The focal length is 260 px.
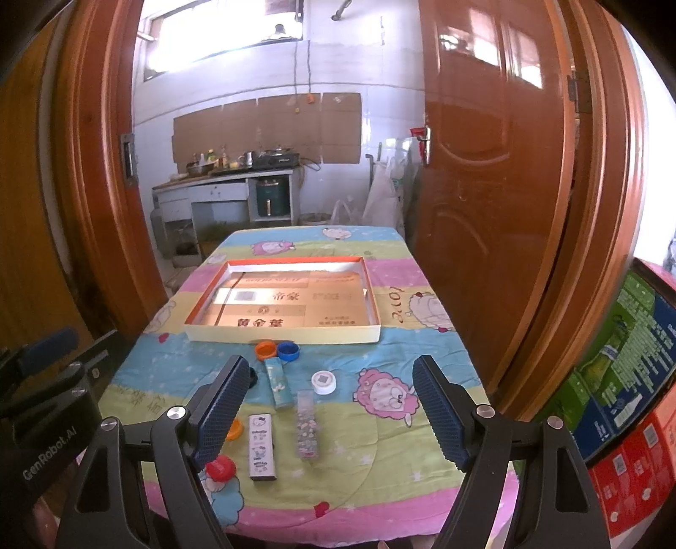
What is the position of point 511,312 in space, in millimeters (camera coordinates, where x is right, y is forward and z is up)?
(458, 557, -60)

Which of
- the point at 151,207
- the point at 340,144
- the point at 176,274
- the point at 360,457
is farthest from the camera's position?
the point at 151,207

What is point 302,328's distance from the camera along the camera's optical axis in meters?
0.356

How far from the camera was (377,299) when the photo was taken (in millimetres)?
471

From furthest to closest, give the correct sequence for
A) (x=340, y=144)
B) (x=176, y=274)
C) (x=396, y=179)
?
1. (x=340, y=144)
2. (x=396, y=179)
3. (x=176, y=274)

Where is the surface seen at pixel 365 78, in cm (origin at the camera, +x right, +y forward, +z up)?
(27.7, 168.9, 181.3)

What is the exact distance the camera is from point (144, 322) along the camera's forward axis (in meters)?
0.396

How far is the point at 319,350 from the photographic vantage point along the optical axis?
0.362 m

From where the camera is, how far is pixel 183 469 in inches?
1.89

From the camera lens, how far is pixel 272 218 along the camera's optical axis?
1.916 meters

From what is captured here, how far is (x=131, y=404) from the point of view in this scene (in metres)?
0.250

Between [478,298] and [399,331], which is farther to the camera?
[478,298]

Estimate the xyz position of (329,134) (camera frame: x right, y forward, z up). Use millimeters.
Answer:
(-35, 1969, 1338)

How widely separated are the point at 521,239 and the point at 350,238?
472 mm

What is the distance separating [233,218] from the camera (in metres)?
2.103

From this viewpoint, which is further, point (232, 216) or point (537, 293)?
point (232, 216)

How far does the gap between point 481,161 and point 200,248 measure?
2.064m

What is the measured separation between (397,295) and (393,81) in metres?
2.222

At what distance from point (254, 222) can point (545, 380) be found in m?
1.998

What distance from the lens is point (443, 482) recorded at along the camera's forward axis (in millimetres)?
189

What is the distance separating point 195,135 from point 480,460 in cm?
274.1

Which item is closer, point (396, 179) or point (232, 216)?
point (396, 179)

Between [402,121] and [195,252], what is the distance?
2.158 m
